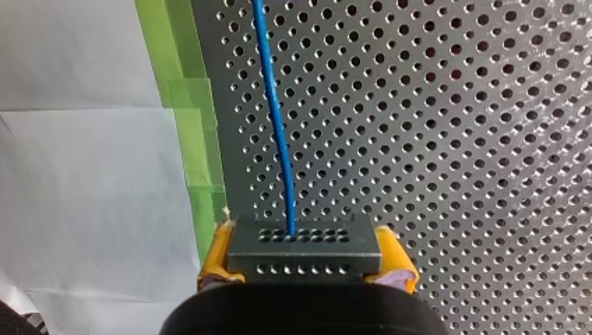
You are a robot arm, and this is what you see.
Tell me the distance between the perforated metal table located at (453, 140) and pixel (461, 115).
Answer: Estimated: 0.025m.
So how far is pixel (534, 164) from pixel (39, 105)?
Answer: 0.477m
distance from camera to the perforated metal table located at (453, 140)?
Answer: Approximately 0.374m.
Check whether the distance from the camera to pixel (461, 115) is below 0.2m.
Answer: Nope
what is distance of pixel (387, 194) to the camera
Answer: Estimated at 0.400m.
